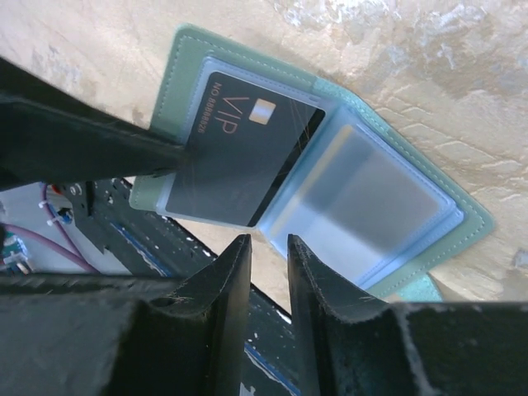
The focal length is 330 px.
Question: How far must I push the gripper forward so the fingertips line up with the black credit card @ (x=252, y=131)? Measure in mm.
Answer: 36 millimetres

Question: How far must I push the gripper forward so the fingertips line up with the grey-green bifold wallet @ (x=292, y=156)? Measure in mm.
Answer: 39 millimetres

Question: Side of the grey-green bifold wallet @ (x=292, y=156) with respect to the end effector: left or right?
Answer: right

